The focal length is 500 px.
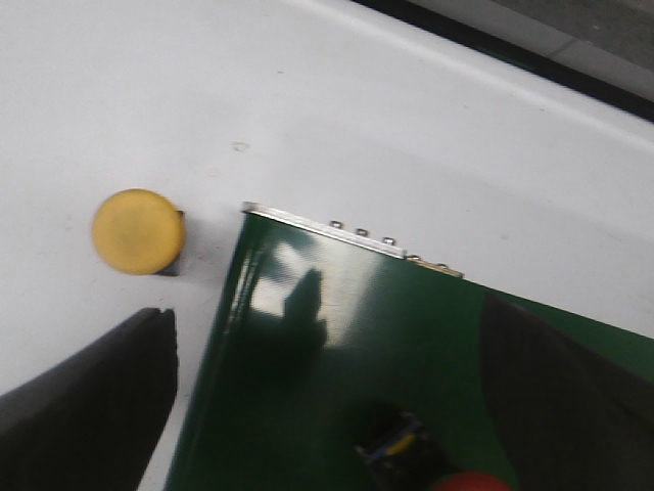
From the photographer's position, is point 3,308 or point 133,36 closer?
point 3,308

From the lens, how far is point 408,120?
328 mm

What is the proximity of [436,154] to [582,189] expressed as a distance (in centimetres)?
10.9

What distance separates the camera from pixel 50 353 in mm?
271

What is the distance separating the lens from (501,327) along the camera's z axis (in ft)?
0.37

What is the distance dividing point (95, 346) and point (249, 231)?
14.4 centimetres

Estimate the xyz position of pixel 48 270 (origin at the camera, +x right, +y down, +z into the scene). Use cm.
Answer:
(-15.2, 2.6, 27.5)

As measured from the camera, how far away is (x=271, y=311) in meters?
0.23

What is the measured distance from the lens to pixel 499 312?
113 millimetres

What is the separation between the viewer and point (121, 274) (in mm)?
282

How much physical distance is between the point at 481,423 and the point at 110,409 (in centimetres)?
20.6

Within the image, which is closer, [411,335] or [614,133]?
[411,335]

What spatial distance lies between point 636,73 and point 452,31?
0.12 meters

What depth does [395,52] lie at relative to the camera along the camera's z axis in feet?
1.09

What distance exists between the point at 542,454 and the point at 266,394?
0.16 metres

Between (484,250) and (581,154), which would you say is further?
(581,154)

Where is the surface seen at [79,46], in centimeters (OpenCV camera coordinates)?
(-14.3, -10.1, 29.1)

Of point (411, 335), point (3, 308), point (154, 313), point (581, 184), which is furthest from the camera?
point (581, 184)

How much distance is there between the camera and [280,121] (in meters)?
0.31

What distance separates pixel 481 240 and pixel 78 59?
268 millimetres

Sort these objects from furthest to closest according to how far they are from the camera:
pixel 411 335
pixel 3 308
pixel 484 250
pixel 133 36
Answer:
pixel 484 250 → pixel 133 36 → pixel 3 308 → pixel 411 335

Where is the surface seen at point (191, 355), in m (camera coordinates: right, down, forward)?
(-0.077, 0.075, 0.285)

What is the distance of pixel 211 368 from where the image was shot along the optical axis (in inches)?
8.88
